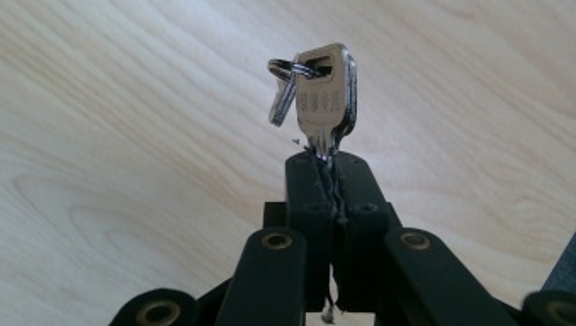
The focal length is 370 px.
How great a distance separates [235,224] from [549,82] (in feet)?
0.735

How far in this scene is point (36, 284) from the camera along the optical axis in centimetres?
19.0

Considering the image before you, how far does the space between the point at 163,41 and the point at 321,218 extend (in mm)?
154

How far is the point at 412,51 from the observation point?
0.723 ft

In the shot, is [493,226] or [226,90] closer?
[226,90]

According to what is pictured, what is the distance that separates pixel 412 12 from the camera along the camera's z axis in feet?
0.718

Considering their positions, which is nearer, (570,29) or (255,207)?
(255,207)

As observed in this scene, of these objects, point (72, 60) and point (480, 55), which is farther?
point (480, 55)

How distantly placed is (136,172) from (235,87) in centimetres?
6.9

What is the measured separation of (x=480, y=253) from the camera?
238mm

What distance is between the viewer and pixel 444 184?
0.230 meters

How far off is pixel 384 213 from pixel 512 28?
0.716ft

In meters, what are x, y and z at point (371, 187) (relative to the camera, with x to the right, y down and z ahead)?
(0.021, 0.006, 0.091)

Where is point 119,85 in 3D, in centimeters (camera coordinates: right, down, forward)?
(-8.7, -4.0, 19.1)

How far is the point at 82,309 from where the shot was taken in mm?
195

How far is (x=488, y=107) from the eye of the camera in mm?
233

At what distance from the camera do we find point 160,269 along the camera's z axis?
0.201 m

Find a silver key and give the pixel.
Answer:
(325, 99)
